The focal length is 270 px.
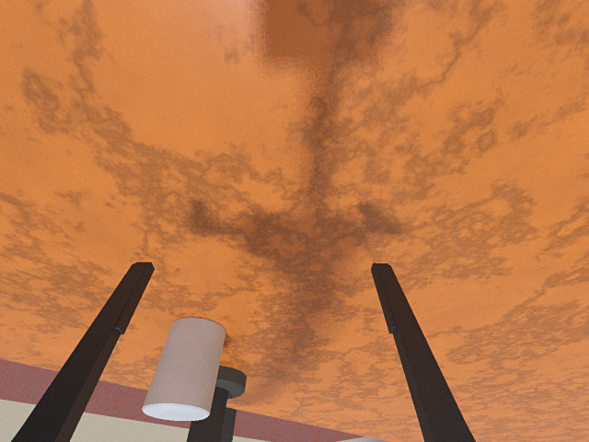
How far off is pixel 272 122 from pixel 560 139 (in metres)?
0.157

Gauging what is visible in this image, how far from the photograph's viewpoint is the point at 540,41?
0.116 metres

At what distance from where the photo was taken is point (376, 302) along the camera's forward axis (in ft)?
0.854

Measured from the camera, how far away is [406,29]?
11.3cm

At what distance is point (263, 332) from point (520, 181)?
27.1cm

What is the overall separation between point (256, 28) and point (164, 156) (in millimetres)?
84

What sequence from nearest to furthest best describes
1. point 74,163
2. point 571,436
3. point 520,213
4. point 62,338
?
point 74,163 → point 520,213 → point 62,338 → point 571,436

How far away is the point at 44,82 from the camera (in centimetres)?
12.8

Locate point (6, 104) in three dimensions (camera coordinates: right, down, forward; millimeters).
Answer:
(-145, -59, 135)

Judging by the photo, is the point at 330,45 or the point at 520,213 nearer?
the point at 330,45

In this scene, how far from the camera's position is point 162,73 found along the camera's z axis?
0.125m

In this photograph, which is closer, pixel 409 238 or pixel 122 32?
pixel 122 32

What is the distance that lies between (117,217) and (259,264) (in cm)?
10.7

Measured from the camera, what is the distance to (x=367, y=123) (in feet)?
0.462

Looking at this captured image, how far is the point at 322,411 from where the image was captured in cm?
54.1

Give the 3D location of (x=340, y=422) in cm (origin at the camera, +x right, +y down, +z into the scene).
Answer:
(10.6, 45.7, 60.7)

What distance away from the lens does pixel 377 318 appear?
0.281m
